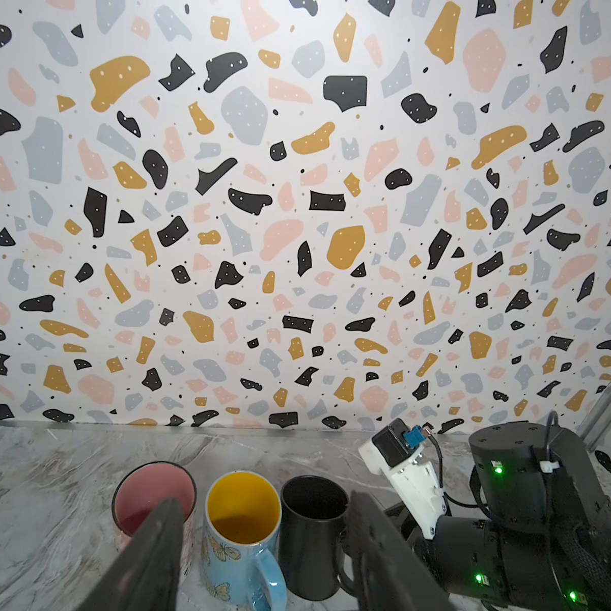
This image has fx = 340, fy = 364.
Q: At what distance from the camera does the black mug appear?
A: About 18 inches.
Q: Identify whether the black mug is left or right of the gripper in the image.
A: Right.
